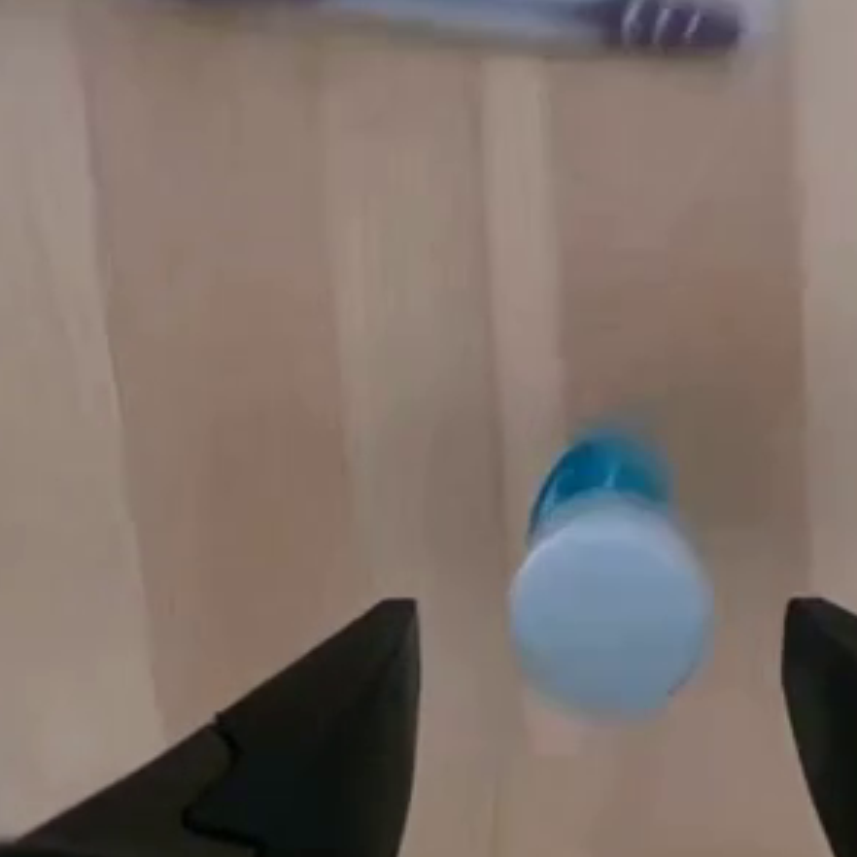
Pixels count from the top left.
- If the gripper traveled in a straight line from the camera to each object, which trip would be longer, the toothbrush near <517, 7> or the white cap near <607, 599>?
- The toothbrush.
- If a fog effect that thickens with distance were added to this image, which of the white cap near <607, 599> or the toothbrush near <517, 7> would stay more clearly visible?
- The white cap.
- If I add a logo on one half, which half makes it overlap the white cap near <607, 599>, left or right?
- Right.
